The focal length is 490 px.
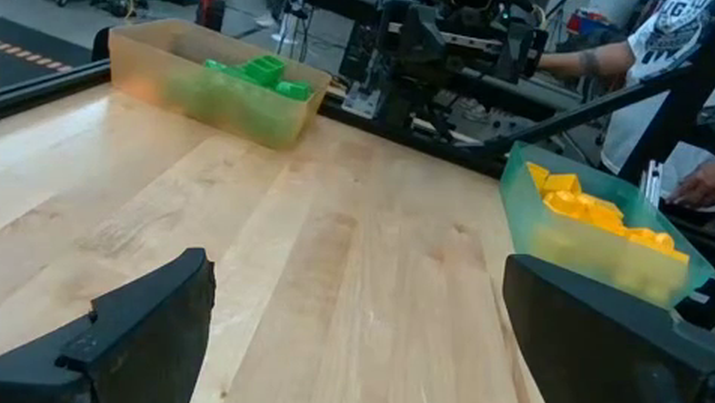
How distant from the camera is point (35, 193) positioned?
0.360 m

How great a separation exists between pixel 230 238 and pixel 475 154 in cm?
48.3

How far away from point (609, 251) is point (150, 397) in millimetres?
555

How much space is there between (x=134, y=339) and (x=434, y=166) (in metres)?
0.679

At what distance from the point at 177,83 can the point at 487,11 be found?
36.9 cm

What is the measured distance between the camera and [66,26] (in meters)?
3.340

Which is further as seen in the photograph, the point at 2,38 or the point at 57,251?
the point at 2,38

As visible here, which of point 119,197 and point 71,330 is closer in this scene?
point 71,330

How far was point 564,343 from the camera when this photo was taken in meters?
0.091

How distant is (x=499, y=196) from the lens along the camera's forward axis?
0.711m

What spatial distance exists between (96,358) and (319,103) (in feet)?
2.175

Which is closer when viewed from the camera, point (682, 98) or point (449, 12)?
point (449, 12)

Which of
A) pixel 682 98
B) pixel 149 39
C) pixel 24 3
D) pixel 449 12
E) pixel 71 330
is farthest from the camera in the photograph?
pixel 24 3

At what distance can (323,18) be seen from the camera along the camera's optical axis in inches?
55.35

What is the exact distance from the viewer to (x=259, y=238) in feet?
1.364

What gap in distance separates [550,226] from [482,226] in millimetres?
82

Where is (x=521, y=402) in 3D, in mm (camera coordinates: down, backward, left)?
(143, -357, -117)

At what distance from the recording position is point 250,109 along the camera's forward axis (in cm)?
57.0

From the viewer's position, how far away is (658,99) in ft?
2.422

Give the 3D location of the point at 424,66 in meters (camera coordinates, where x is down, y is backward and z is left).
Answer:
(-0.196, -0.718, -0.096)

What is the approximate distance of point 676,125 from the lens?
0.713 meters

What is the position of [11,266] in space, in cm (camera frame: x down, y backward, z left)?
(4.2, -29.1, 22.0)

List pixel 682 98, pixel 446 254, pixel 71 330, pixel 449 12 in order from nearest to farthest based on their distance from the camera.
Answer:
pixel 71 330 → pixel 446 254 → pixel 449 12 → pixel 682 98
